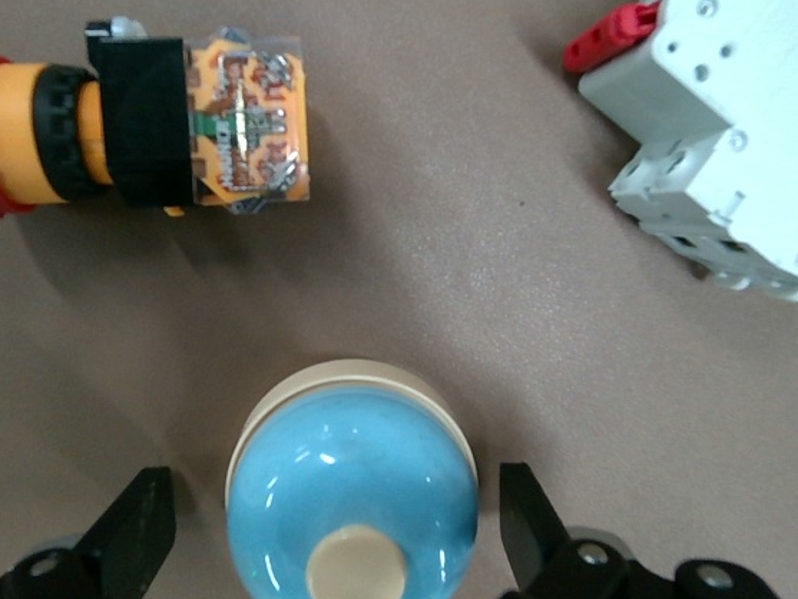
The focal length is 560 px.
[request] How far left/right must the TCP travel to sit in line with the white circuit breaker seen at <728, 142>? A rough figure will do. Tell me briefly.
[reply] Approximately 3 inches to the right.
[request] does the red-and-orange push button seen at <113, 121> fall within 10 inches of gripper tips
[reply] Yes
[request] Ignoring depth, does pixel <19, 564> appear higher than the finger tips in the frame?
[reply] No.
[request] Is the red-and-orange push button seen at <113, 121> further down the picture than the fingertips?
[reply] No.
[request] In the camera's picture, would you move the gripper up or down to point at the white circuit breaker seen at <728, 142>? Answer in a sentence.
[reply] Nudge it up.
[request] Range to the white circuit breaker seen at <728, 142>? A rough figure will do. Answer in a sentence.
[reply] The white circuit breaker seen at <728, 142> sits about 4 inches away.
